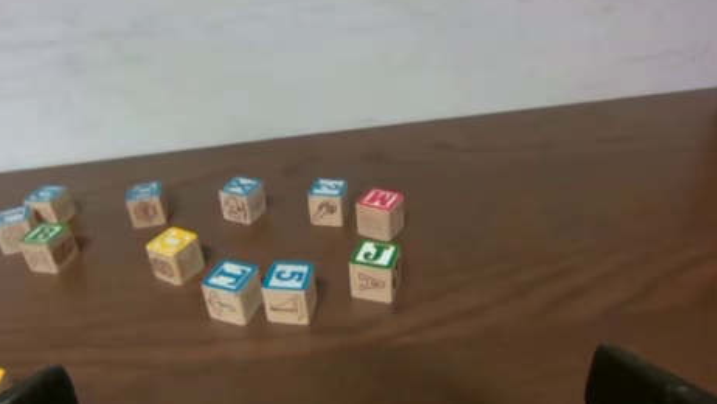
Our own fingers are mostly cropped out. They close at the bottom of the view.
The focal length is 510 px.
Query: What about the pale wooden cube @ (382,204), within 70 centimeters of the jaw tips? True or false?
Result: True
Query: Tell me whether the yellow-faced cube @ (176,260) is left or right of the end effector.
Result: Left
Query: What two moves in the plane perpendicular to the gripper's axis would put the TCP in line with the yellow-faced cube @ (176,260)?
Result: 0.108 meters to the left; 0.114 meters down
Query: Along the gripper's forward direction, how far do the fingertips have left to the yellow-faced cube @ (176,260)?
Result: 0.258 meters
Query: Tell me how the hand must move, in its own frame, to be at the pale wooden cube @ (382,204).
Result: 0.050 meters to the right; 0.087 meters down; 0.302 meters forward
